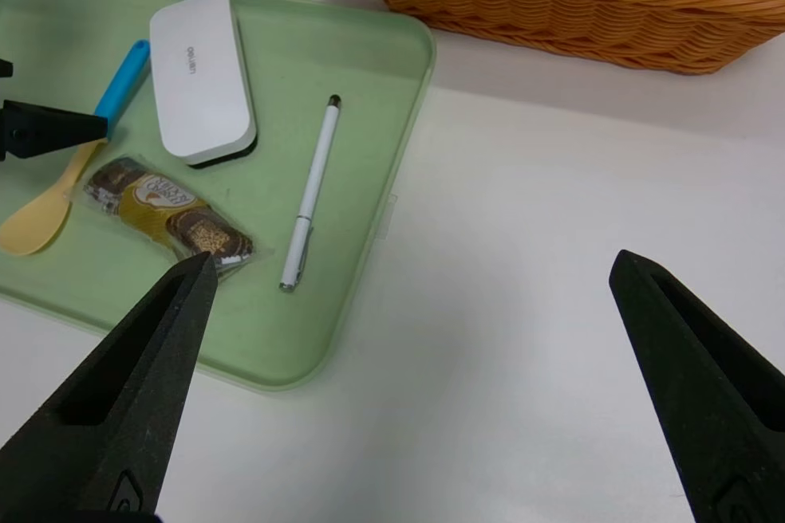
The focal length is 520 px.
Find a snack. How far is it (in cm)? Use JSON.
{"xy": [155, 206], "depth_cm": 30.6}
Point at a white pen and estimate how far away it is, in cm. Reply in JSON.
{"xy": [304, 220], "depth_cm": 32.2}
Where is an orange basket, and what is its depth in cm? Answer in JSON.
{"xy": [684, 37], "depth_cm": 28.2}
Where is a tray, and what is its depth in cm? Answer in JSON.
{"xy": [321, 50], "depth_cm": 36.8}
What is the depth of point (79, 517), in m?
0.057
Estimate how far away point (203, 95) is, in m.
0.337
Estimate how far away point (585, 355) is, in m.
0.280
